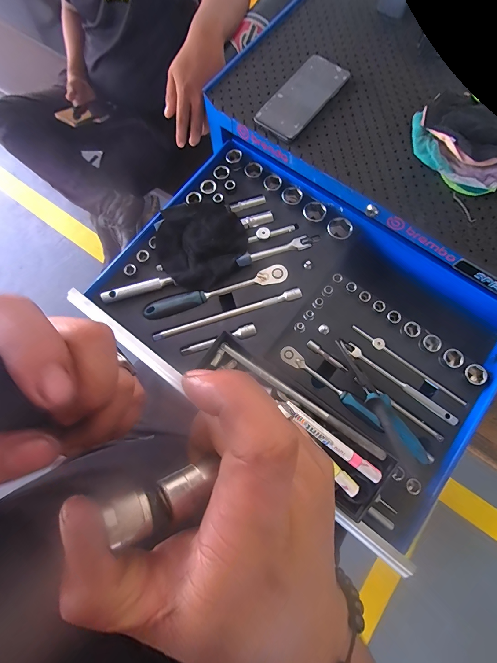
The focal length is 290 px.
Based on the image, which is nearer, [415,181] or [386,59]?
[415,181]

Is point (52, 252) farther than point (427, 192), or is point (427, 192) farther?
point (52, 252)

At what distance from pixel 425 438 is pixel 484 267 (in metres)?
0.252

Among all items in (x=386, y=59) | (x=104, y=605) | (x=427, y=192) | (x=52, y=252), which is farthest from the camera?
(x=52, y=252)

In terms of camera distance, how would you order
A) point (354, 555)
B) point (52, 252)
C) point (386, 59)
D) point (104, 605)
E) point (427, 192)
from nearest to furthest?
1. point (104, 605)
2. point (427, 192)
3. point (386, 59)
4. point (354, 555)
5. point (52, 252)

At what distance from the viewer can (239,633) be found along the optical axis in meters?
0.095

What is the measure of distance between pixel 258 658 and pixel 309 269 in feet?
1.495

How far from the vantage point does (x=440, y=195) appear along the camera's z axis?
41.4cm

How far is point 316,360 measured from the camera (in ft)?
1.469

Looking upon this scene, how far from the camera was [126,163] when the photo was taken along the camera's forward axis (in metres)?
1.008

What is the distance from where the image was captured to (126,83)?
87.6 cm

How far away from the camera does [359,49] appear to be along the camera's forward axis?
0.485 meters

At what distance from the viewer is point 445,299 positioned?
48.6 cm

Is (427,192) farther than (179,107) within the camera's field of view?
No

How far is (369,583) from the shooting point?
44.07 inches

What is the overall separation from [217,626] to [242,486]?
0.048 metres

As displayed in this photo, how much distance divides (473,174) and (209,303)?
1.381 feet

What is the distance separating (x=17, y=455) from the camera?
114 millimetres

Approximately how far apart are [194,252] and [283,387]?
10.41 inches

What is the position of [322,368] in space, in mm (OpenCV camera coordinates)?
(114, 57, 445)

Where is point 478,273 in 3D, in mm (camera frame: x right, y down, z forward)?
(329, -83, 412)

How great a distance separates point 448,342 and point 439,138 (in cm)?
29.0

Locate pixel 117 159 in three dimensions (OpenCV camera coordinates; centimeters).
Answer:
(-45.9, -60.0, 100.7)
